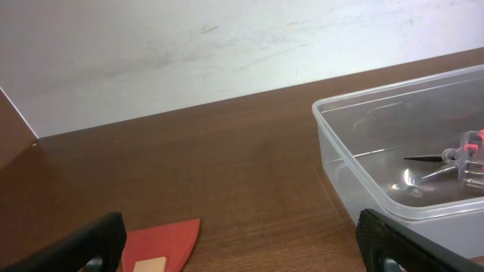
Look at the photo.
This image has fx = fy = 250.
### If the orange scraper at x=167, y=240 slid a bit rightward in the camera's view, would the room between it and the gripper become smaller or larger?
smaller

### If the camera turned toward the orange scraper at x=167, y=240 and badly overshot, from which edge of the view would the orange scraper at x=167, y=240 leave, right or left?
right

